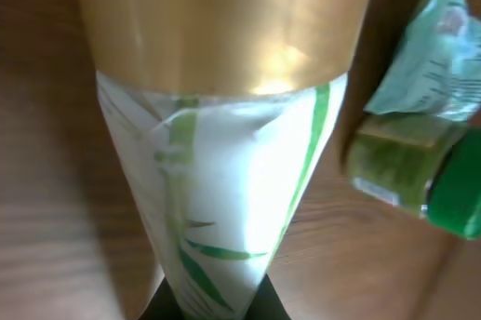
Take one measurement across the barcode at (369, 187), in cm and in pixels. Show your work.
Real size ≈ 3.6 cm
Opposite edges: (353, 180), (398, 201)
Size in pixels = √((398 − 353)² + (201 − 180)²) = 50 px
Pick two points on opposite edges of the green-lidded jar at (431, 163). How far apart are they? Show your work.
Real size ≈ 6.2 cm
Opposite edges: (418, 216), (443, 119)
Size in pixels = √((443 − 418)² + (216 − 119)²) = 100 px
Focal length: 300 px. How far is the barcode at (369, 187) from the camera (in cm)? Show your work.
Depth = focal length × real size / size in pixels = 300 × 3.6 / 50 = 21.6 cm
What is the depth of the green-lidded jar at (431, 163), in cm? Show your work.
Depth = focal length × real size / size in pixels = 300 × 6.2 / 100 = 18.6 cm
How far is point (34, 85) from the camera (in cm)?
10.4
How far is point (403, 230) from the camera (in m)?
0.379
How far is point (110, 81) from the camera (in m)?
0.103
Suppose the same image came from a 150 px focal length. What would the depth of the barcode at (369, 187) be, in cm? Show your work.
Depth = focal length × real size / size in pixels = 150 × 3.6 / 50 = 10.8 cm
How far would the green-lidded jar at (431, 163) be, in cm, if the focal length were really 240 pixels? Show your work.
Depth = focal length × real size / size in pixels = 240 × 6.2 / 100 = 14.9 cm
